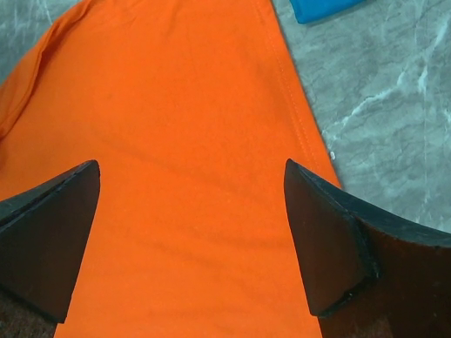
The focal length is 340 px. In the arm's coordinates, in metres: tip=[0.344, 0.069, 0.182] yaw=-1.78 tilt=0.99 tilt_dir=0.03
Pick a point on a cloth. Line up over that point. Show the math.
Cloth: at (163, 80)
Where the gripper would land: (265, 160)
Gap right in the image ~ -0.102 m
Gap up in the image ~ 0.081 m
Image right, in the arm's axes = (cos(yaw), sin(yaw)) = (cos(-1.78), sin(-1.78)) = (-0.208, -0.978)
Image up, in the arm's axes = (-sin(yaw), cos(yaw)) = (0.978, -0.208)
Move = gap right * image right + gap up * image up = -0.102 * (-0.208, -0.978) + 0.081 * (0.978, -0.208) = (0.100, 0.083) m
Target = tip + move = (0.344, 0.069) + (0.100, 0.083) = (0.444, 0.152) m
Distance to move = sqrt(0.100**2 + 0.083**2) = 0.130 m
Lined up to begin with (within 0.02 m)? 0.130 >= 0.02, so no
